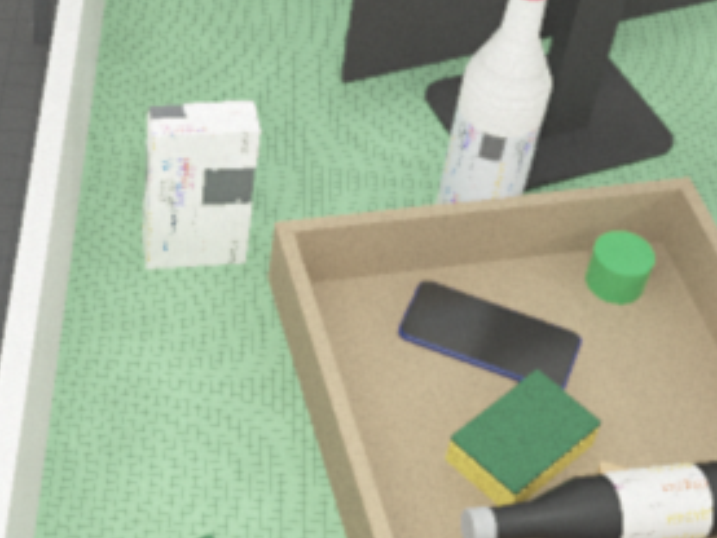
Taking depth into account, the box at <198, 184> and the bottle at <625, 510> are 1.5 feet apart.
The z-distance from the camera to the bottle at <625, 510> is 4.3 feet.
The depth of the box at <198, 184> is 4.7 feet.
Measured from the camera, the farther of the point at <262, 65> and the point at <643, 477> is the point at <262, 65>.
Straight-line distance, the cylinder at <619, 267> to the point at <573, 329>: 0.2 feet.
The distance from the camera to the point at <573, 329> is 5.0 feet.
